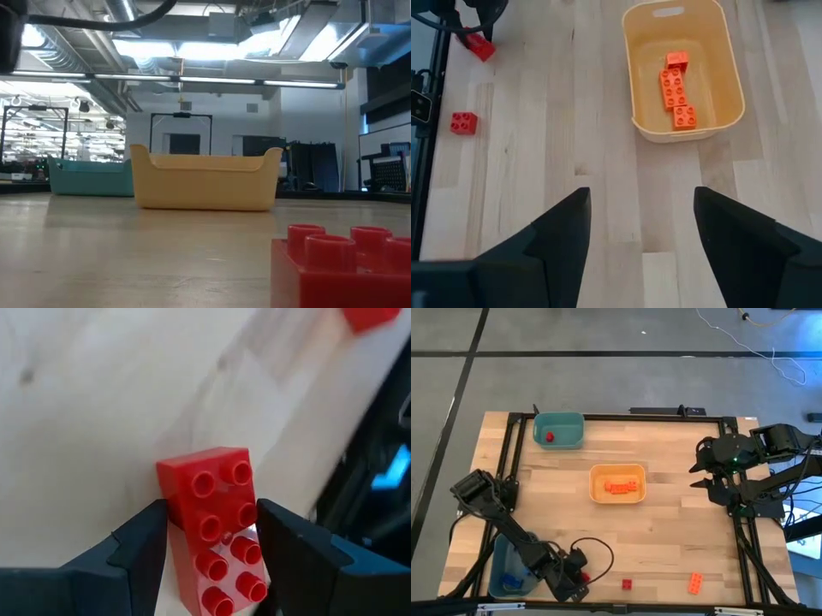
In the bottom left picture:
> Straight-line distance, the point at 368,459 to the red oblong brick near 215,521? Measure in millimeters. No need to be exact.
117 millimetres
> What is the depth value of the red oblong brick near 215,521? Measure in millimeters. No need to be exact.
Its depth is about 99 millimetres.
> Camera-to-point at 26,406 range? Measure in millimeters. No need to be exact.
Depth: 91 millimetres.
> which is deeper the point at 212,356 or the point at 348,445
The point at 348,445 is the more distant one.
